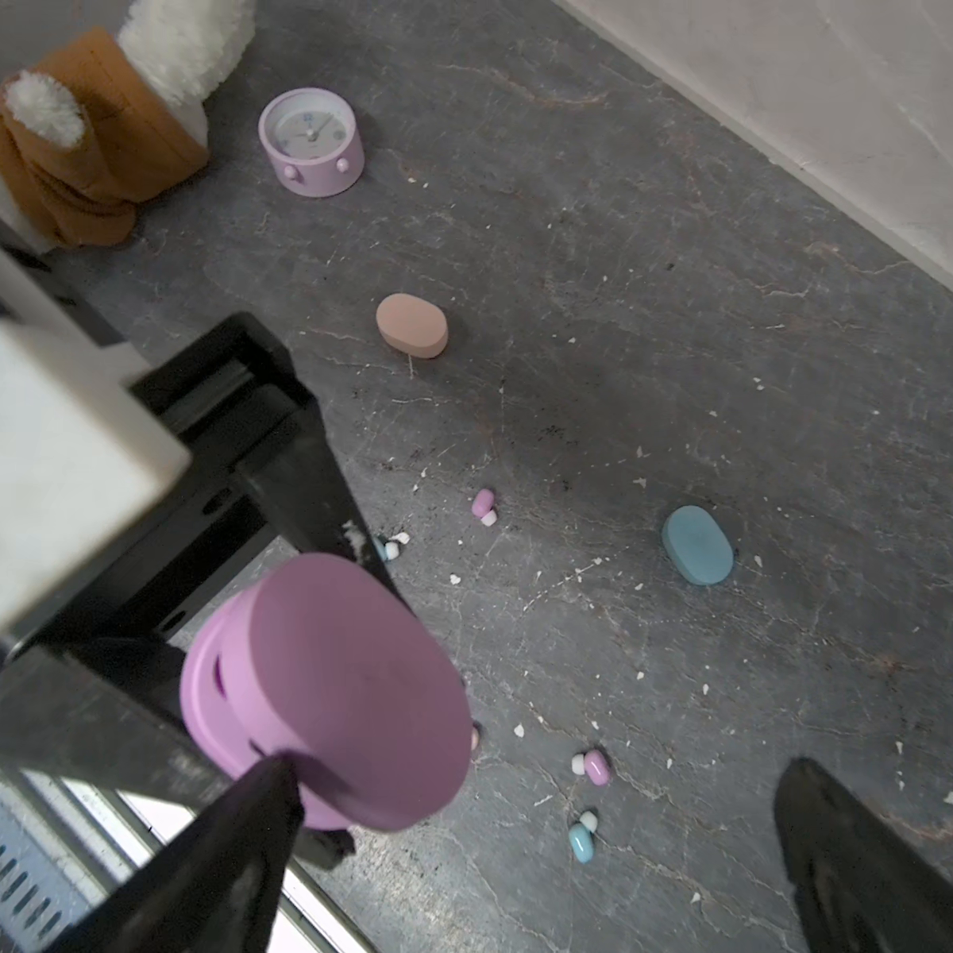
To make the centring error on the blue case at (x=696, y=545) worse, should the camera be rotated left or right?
left

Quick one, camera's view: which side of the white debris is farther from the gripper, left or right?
right

